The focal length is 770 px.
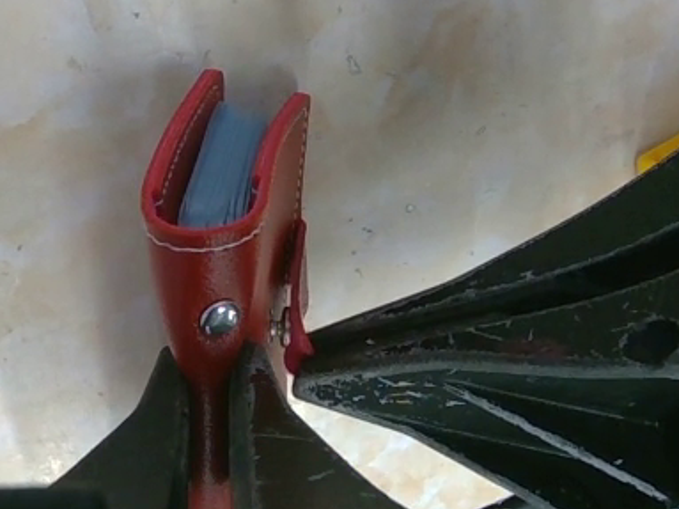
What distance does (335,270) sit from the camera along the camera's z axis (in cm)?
21.7

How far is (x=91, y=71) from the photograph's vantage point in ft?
0.529

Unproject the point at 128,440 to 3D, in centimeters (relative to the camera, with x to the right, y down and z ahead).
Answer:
(-2.7, 2.3, 9.3)

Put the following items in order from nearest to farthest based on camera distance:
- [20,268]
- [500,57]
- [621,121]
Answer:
[20,268], [500,57], [621,121]

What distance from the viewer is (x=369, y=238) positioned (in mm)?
218

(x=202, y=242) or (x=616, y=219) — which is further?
(x=616, y=219)

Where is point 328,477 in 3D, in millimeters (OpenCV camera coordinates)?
(-1, 25, 87)

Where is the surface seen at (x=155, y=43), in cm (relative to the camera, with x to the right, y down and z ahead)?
(-4.1, -4.7, 16.6)

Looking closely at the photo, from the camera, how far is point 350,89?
7.70 inches

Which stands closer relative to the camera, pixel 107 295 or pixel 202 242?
pixel 202 242

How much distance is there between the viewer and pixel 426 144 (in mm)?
215

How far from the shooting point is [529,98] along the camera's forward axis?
0.226 metres

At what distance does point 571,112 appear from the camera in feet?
0.773

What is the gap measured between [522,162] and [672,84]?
57 mm

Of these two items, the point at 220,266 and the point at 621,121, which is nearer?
the point at 220,266

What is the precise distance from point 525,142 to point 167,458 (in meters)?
0.170

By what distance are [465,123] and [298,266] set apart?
69mm

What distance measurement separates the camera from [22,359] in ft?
0.590

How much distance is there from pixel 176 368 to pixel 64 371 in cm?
7.7

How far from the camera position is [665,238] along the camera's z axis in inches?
5.56

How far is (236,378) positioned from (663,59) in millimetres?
183

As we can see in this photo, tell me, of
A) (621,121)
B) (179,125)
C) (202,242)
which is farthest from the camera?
(621,121)

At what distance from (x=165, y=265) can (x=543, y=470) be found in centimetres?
10.4
